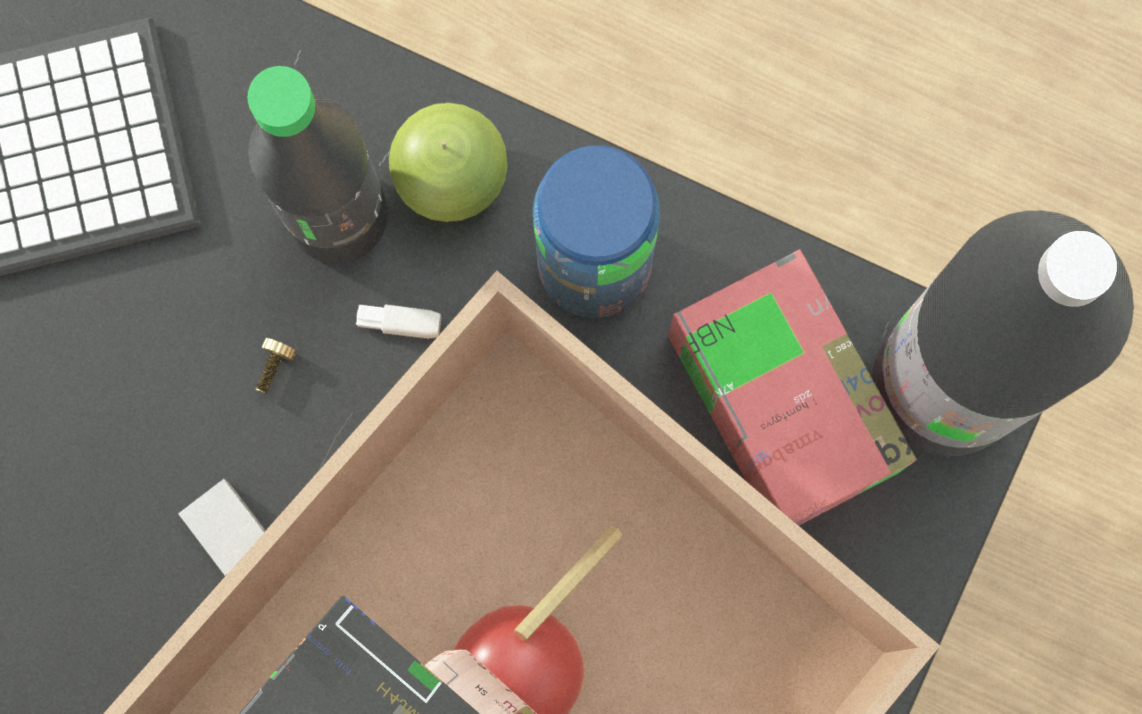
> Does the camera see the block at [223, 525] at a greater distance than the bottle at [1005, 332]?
yes
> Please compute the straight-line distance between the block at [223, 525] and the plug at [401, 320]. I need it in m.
0.155 m
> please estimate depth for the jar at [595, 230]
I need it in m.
1.017 m
